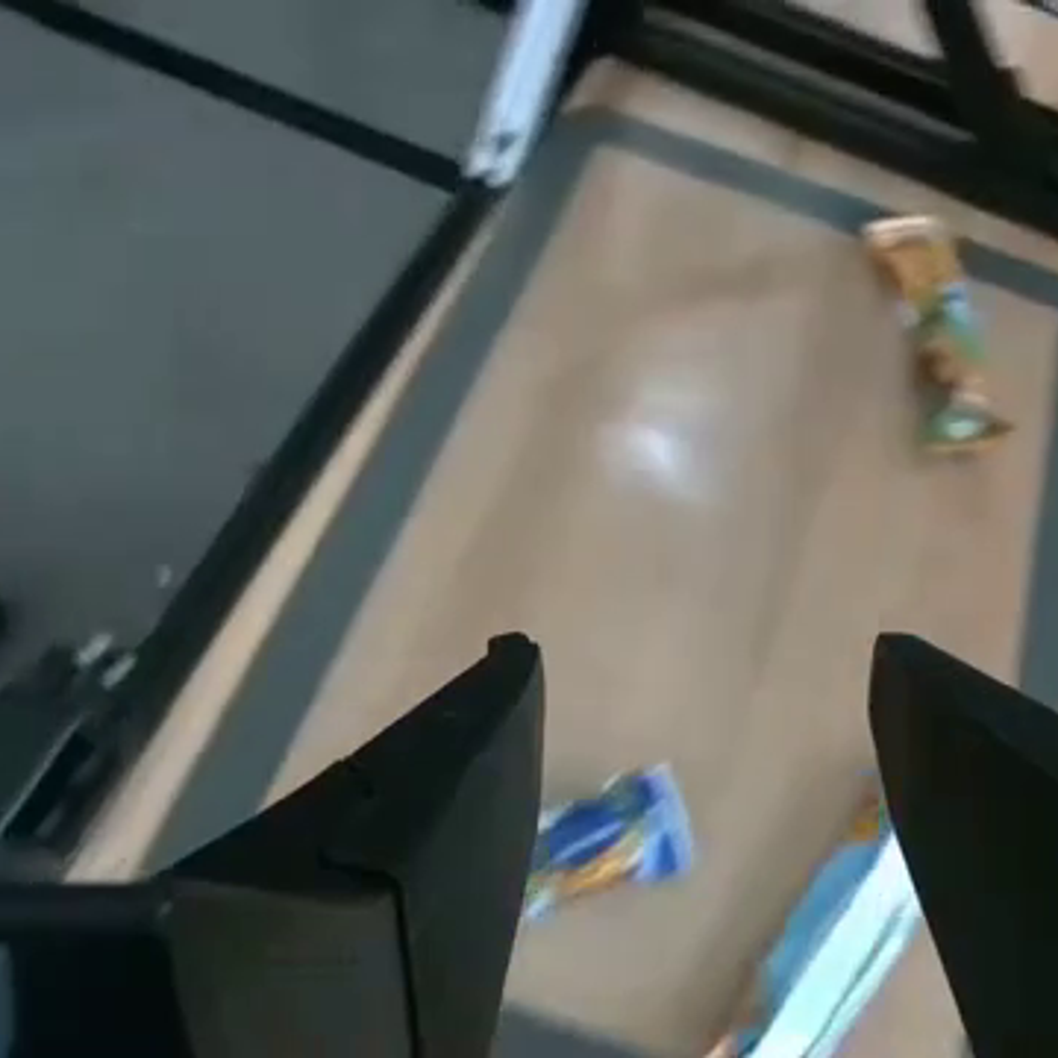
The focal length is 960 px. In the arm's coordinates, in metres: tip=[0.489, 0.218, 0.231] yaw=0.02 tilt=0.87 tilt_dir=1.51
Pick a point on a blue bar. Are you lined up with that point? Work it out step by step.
Blue bar: pixel (598, 833)
Spot straight below the gripper: (602, 928)
Error right in the image: about -0.003 m
Error up in the image: about 0.025 m
Image right, in the arm's axes = (cos(yaw), sin(yaw)) = (cos(0.02), sin(0.02)) = (1.000, 0.020)
Image up, in the arm's axes = (-sin(yaw), cos(yaw)) = (-0.020, 1.000)
Move = error right * image right + error up * image up = -0.003 * (1.000, 0.020) + 0.025 * (-0.020, 1.000) = (-0.004, 0.025) m
New position = tip + move = (0.489, 0.218) + (-0.004, 0.025) = (0.485, 0.243) m
Distance to move = sqrt((-0.004)^2 + 0.025^2) = 0.025 m
Lined up (within 0.02 m)? 0.025 >= 0.02, so no
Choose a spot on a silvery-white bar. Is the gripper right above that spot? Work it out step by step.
Silvery-white bar: pixel (836, 912)
Spot straight below the gripper: (602, 928)
Error right in the image: about 0.074 m
Error up in the image: about 0.003 m
Image right, in the arm's axes = (cos(yaw), sin(yaw)) = (cos(0.02), sin(0.02)) = (1.000, 0.020)
Image up, in the arm's axes = (-sin(yaw), cos(yaw)) = (-0.020, 1.000)
Move = error right * image right + error up * image up = 0.074 * (1.000, 0.020) + 0.003 * (-0.020, 1.000) = (0.074, 0.004) m
New position = tip + move = (0.489, 0.218) + (0.074, 0.004) = (0.563, 0.222) m
Distance to move = sqrt(0.074^2 + 0.004^2) = 0.074 m
Lined up (within 0.02 m)? 0.074 >= 0.02, so no
